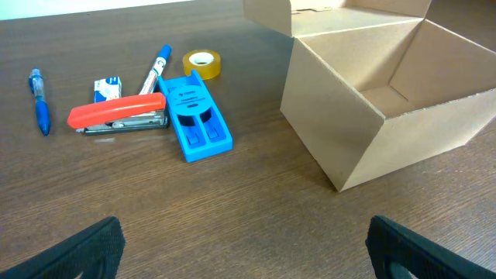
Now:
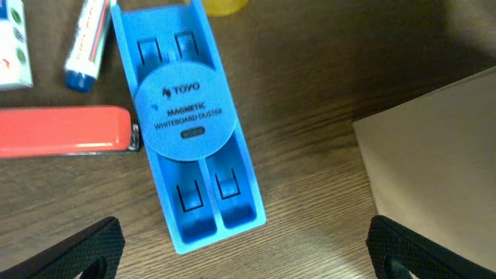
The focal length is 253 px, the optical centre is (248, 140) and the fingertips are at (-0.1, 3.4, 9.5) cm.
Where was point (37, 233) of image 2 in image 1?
[115, 161]
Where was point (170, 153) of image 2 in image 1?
[182, 112]
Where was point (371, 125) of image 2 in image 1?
[285, 101]
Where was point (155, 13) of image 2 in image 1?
[176, 79]
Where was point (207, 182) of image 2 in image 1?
[200, 123]
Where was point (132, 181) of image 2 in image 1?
[163, 139]
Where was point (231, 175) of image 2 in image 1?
[213, 129]
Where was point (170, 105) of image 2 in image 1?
[182, 98]
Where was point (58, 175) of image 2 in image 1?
[128, 138]
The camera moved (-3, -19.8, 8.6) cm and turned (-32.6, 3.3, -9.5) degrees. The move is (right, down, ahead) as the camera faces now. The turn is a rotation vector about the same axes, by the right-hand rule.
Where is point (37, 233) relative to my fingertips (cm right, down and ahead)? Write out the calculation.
In image 1: (115, 161)
Lens distortion: small
With the camera's turn undone = (115, 161) rotated by (32.6, -3.3, 9.5) degrees = (84, -26)
Shift in y = -26 - 233 = -259 px
Pixels from centre = -26 - 140 = -166 px
Depth = (focal length * move down - pixels from centre * move ahead) / shift = (253 * (-19.8) - (-166) * 8.6) / (-259) = (-5009.4 - (-1427.6)) / (-259) = -3581.8 / (-259) = 13.8 cm
Right of the camera: about -11.7 cm
Down from the camera: about 5.2 cm
From the fingertips = (right, down, depth) - fingertips = (-11.7, 5.2, 13.8) - (-0.1, 3.4, 9.5) = (-11.6, 1.8, 4.3) cm
Between the fingers? no
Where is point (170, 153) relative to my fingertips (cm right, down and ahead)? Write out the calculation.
In image 1: (182, 112)
Lens distortion: small
With the camera's turn undone = (182, 112) rotated by (32.6, -3.3, 9.5) degrees = (166, -84)
Shift in y = -84 - 153 = -237 px
Pixels from centre = -84 - 140 = -224 px
Depth = (focal length * move down - pixels from centre * move ahead) / shift = (253 * (-19.8) - (-224) * 8.6) / (-237) = (-5009.4 - (-1926.4)) / (-237) = -3083 / (-237) = 13.0 cm
Right of the camera = (x - centre x) * depth / focal length = (170 - 248) * 13.0 / 253 = -4.0 cm
Down from the camera = (y - centre y) * depth / focal length = (153 - 140) * 13.0 / 253 = 0.7 cm
From the fingertips = (right, down, depth) - fingertips = (-4.0, 0.7, 13.0) - (-0.1, 3.4, 9.5) = (-3.9, -2.7, 3.5) cm
Between the fingers? no
